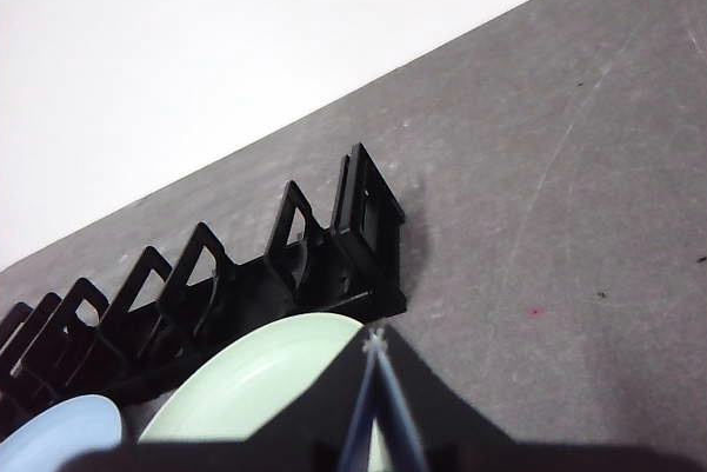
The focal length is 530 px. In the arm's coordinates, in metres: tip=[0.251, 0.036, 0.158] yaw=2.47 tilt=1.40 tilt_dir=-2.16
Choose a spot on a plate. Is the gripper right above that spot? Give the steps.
Plate: at (82, 423)
Going straight down, the gripper lands: below the image
Gap right in the image ≈ -0.320 m
Gap up in the image ≈ 0.180 m
Image right, in the arm's axes = (cos(yaw), sin(yaw)) = (cos(2.47), sin(2.47)) = (-0.783, 0.622)
Image up, in the arm's axes = (-sin(yaw), cos(yaw)) = (-0.622, -0.783)
Move = gap right × image right + gap up × image up = -0.320 × (-0.783, 0.622) + 0.180 × (-0.622, -0.783) = (0.139, -0.340) m
New position = tip + move = (0.251, 0.036) + (0.139, -0.340) = (0.390, -0.304) m
Length of the move = √(0.139² + (-0.340)²) = 0.367 m
Lined up (within 0.02 m)? 0.367 ≥ 0.02, so no
